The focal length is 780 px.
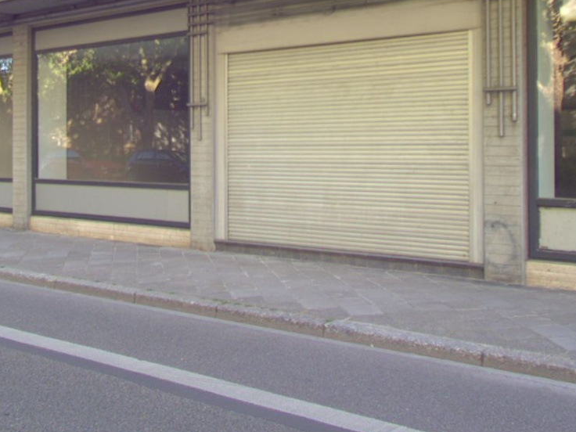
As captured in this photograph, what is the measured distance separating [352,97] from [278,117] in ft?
3.53

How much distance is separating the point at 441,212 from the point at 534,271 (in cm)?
108

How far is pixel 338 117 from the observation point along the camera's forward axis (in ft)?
30.8

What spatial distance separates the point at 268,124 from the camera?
997 cm

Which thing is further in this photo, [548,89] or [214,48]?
[214,48]

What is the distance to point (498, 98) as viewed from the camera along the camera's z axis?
27.1ft

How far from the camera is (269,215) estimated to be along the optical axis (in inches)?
394

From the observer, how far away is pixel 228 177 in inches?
407

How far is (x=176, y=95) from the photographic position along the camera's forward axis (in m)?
21.5

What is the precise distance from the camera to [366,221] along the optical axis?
929 cm

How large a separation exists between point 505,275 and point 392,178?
61.7 inches

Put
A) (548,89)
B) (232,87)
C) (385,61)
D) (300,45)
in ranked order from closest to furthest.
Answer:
(548,89) → (385,61) → (300,45) → (232,87)

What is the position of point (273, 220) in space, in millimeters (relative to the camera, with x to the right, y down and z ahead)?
(-200, 48, 10008)

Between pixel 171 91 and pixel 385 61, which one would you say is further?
pixel 171 91

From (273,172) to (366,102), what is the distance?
154cm

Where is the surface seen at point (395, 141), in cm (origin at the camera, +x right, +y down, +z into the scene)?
(119, -83, 903)

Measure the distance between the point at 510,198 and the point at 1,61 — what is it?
30.2 feet

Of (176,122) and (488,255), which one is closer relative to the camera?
(488,255)

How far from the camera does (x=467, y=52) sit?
27.8 feet

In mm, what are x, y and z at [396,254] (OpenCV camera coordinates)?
(1184, 402, 9112)

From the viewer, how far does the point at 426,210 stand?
887 centimetres

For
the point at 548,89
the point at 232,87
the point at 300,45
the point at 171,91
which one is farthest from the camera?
the point at 171,91

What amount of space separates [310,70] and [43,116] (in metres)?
5.44
